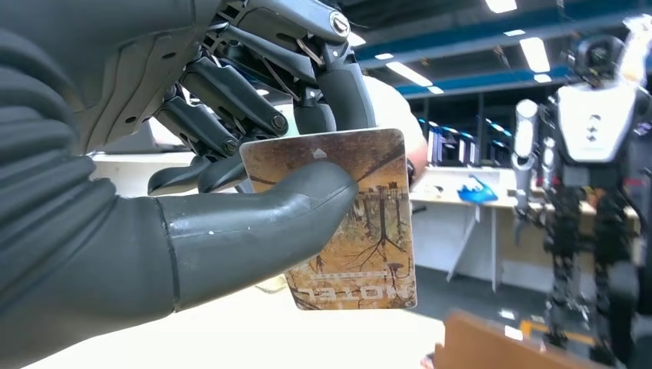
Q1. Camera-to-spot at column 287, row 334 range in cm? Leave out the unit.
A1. 43.1

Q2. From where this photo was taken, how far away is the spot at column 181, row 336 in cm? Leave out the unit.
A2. 41.5

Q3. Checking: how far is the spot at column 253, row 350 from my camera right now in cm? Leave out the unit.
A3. 38.9

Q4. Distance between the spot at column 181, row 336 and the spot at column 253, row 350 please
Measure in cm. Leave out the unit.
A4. 10.0

